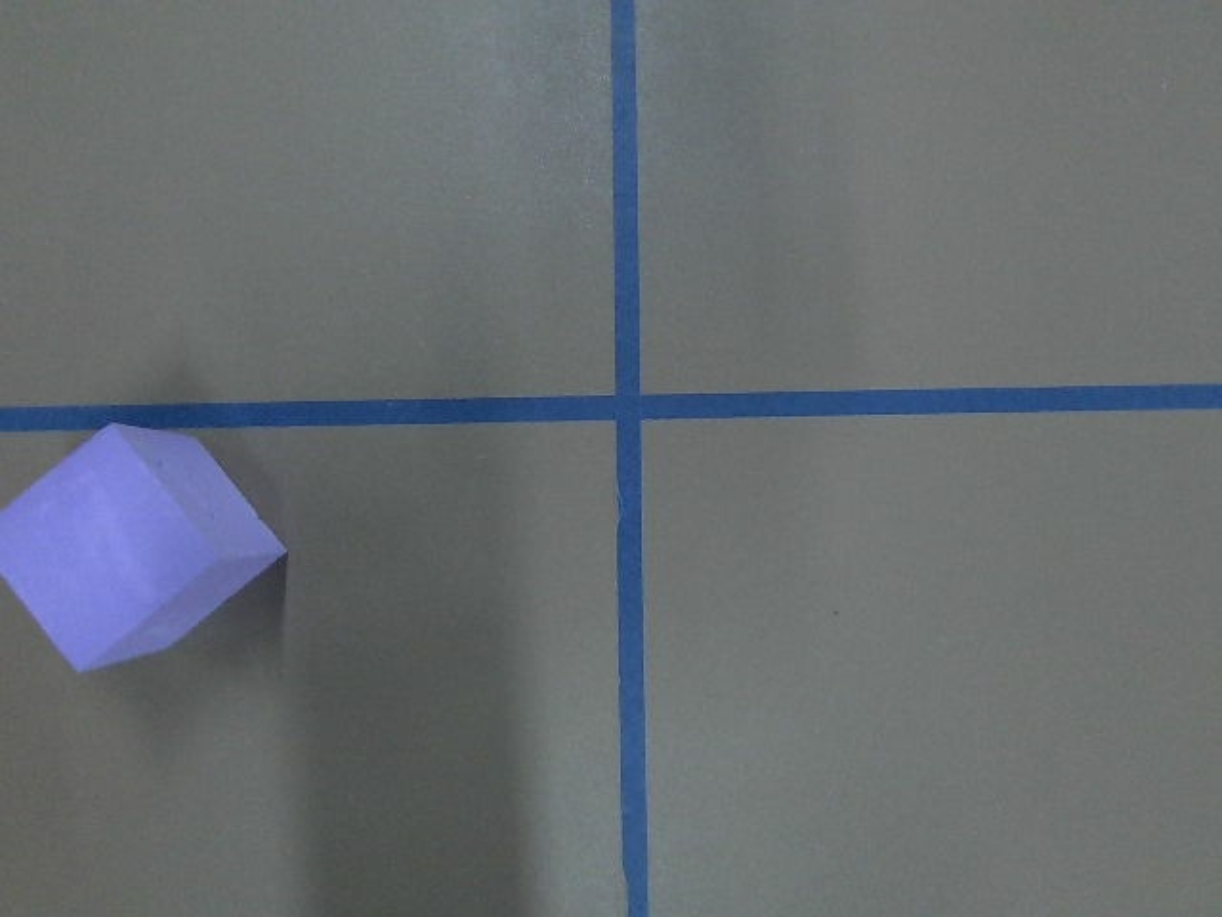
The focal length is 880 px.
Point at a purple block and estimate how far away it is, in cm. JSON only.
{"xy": [125, 545], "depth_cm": 29.0}
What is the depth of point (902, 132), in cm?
35.9
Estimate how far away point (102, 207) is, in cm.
35.8
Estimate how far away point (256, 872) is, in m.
0.348
